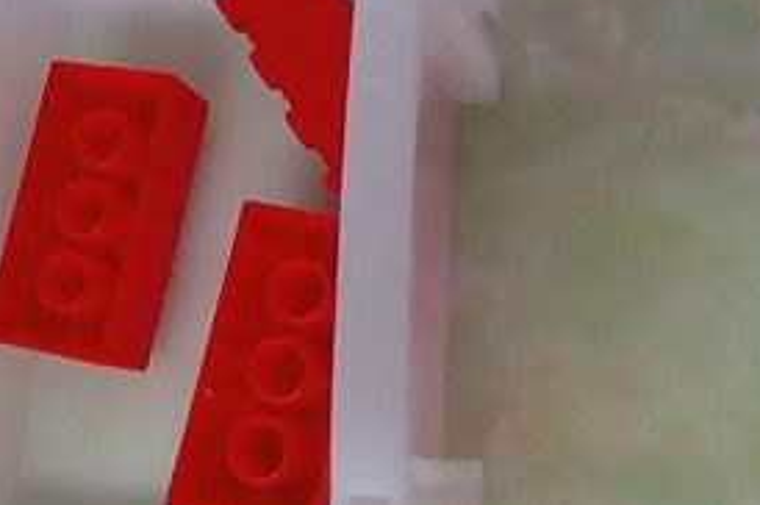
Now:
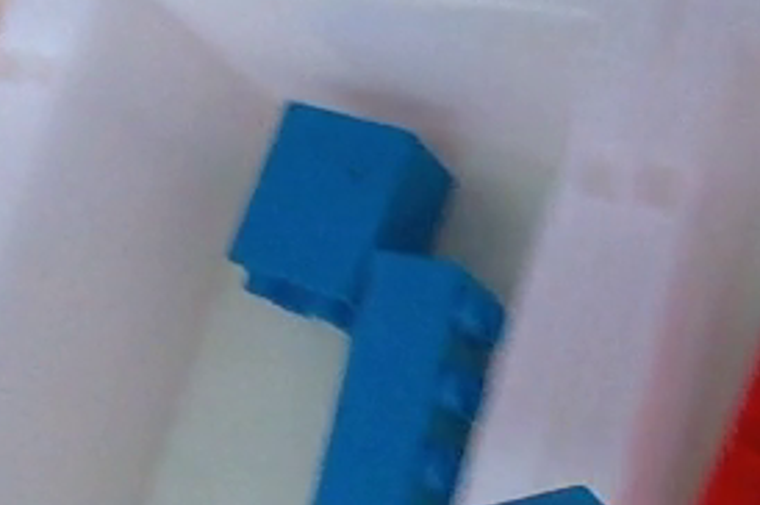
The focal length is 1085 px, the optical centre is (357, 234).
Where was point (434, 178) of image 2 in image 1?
out of view
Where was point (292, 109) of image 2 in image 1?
out of view
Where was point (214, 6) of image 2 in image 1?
out of view
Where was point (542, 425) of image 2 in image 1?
out of view
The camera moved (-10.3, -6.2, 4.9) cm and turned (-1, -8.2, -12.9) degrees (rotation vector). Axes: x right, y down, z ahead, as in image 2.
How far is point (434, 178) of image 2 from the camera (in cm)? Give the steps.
In image 1: out of view, so can't triangulate
Depth by eye ≈ 24.0 cm
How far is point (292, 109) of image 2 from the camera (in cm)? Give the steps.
In image 1: out of view, so can't triangulate
Depth by eye ≈ 23.9 cm
